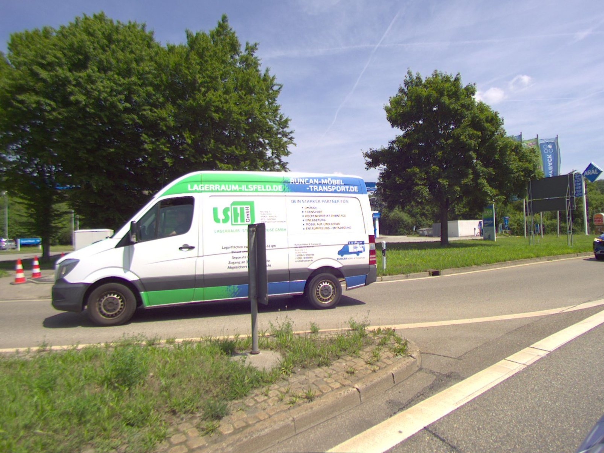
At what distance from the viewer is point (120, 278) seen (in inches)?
257

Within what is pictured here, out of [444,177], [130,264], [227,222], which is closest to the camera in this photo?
[130,264]

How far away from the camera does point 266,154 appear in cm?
2249

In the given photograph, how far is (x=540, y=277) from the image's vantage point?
430 inches

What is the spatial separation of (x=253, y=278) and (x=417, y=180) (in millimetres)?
18658

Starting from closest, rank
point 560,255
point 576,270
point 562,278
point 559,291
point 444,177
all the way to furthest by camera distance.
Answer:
point 559,291 → point 562,278 → point 576,270 → point 560,255 → point 444,177

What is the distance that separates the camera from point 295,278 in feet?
23.0

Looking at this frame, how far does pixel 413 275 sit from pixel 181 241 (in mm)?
8080

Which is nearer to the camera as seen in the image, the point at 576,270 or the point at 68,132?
the point at 576,270

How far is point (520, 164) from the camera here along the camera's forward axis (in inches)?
893

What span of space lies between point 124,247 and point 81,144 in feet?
39.2

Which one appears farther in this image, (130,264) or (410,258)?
(410,258)

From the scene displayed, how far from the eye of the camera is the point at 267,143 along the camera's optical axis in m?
20.7

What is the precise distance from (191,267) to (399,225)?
2684 inches

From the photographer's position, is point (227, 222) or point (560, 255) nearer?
point (227, 222)

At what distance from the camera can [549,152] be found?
116ft

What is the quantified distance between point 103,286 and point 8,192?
20.8m

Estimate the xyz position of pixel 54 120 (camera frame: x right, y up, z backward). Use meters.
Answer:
(-9.97, 4.11, -15.57)

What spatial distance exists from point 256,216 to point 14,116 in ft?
50.1

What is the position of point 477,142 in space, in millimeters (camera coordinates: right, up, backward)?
(10665, 4935, -22247)

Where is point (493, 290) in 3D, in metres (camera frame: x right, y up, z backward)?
(4.72, -1.51, -9.01)

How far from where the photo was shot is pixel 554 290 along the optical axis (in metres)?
8.74

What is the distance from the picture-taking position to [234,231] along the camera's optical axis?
22.2 ft
